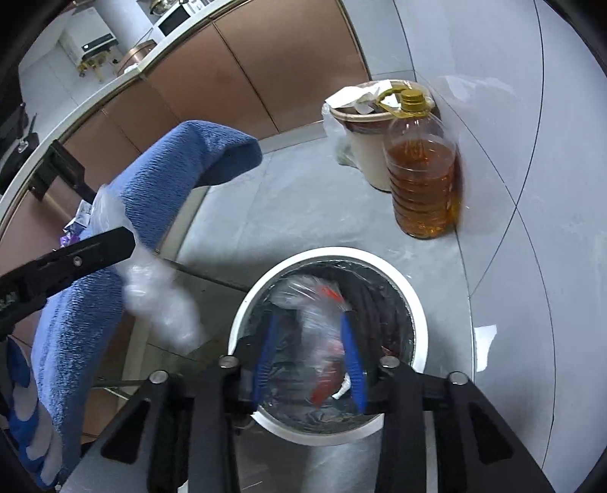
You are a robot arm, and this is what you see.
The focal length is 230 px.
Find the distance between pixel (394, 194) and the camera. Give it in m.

0.501

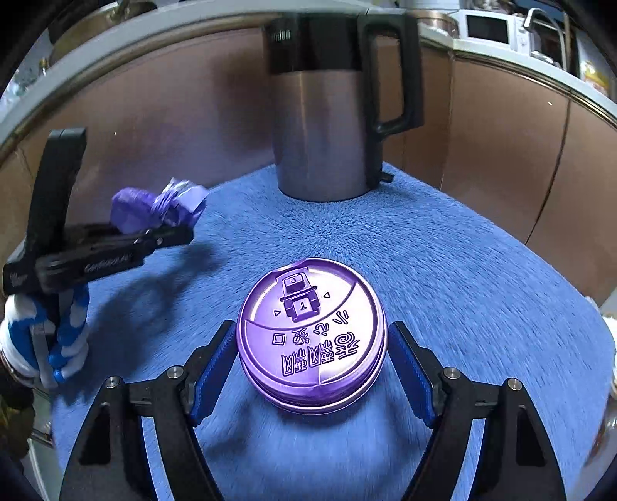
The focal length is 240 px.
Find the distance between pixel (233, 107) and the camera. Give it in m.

0.315

